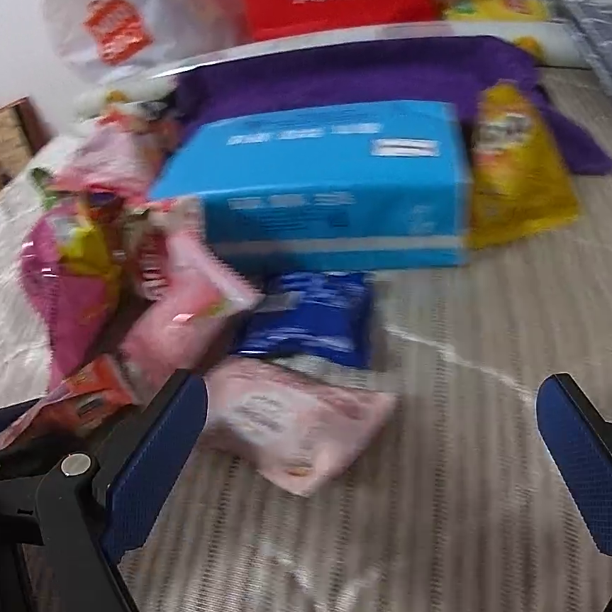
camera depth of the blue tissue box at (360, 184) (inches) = 7.2
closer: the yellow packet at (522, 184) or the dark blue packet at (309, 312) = dark blue packet
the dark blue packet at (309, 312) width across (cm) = 5.2
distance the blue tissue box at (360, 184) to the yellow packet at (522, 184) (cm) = 8.4
